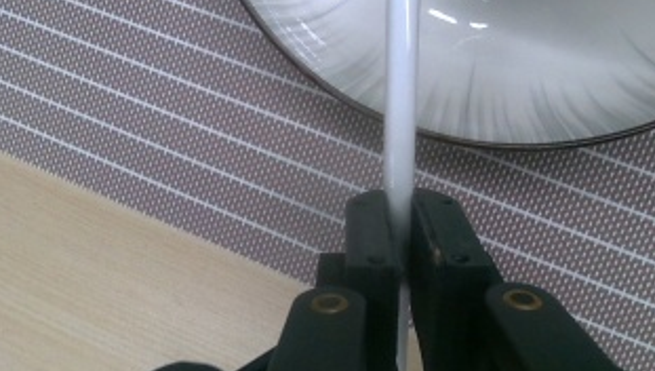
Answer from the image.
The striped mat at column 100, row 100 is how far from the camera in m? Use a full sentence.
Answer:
From the lens, the striped mat at column 100, row 100 is about 0.176 metres away.
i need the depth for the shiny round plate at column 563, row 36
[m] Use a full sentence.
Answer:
The camera depth at the shiny round plate at column 563, row 36 is 0.134 metres.
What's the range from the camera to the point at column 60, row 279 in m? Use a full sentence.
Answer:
In camera coordinates, the point at column 60, row 279 has a depth of 0.182 metres.
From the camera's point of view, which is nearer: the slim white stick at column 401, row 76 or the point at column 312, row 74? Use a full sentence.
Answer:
Checking the slim white stick at column 401, row 76 against the point at column 312, row 74, the one with less depth is the slim white stick at column 401, row 76.
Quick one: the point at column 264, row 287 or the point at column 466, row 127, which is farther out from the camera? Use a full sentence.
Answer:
Between the point at column 466, row 127 and the point at column 264, row 287, the more distant from the lens is the point at column 264, row 287.
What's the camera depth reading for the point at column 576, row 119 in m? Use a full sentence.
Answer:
The point at column 576, row 119 sits 0.119 metres from the camera.
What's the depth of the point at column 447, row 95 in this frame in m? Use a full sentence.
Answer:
Measured from the camera, the point at column 447, row 95 is 0.134 metres away.
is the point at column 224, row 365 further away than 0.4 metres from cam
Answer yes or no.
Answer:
no
